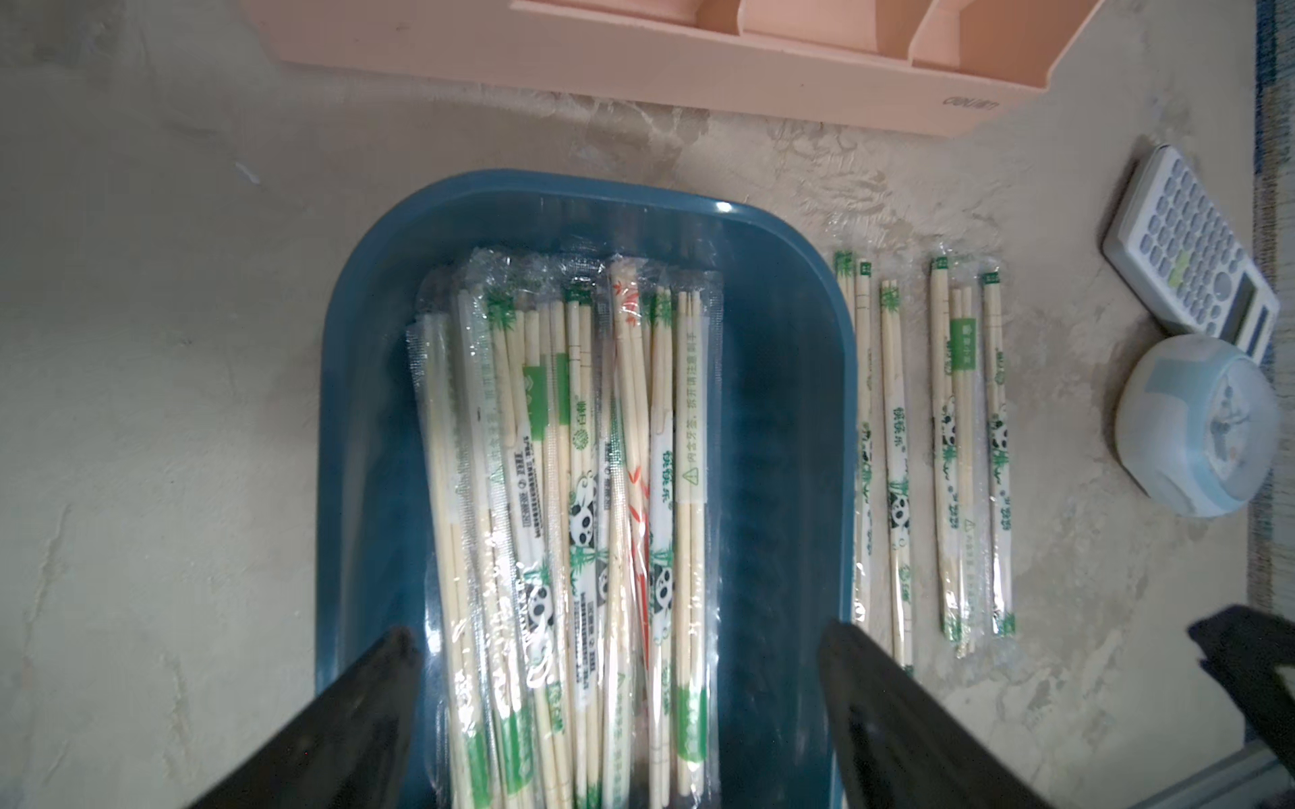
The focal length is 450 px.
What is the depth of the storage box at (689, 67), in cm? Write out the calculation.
Real size ≈ 29.5 cm
Opposite edges: (352, 67), (1053, 67)
Apparent size = 1053 − 352 = 701 px
Distance from the camera = focal length × real size ÷ apparent size = 450 × 29.5 ÷ 701 = 18.9 cm
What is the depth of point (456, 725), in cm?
16.0
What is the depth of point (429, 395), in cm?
15.4
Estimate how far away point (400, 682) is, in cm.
8.6
